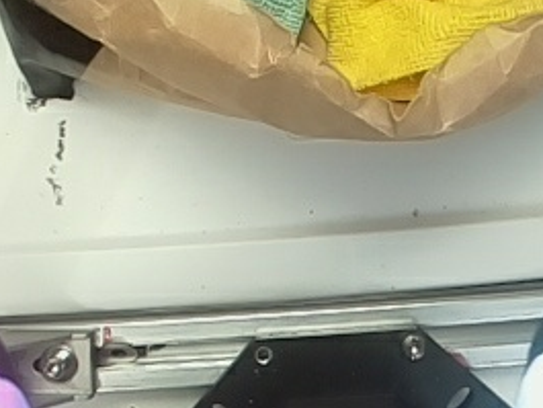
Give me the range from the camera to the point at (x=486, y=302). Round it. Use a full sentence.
In this image, the depth of the point at (x=486, y=302) is roughly 11in.

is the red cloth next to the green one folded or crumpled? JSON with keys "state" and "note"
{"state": null, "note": "no red cloth there, the one next to the green cloth is yellow"}

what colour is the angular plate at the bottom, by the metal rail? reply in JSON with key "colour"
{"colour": "black"}

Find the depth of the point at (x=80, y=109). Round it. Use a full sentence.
The point at (x=80, y=109) lies at roughly 11in from the camera.

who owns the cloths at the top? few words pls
can't tell from a photo

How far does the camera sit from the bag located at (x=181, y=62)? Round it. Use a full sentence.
Looking through the camera, the bag located at (x=181, y=62) is about 7in away.

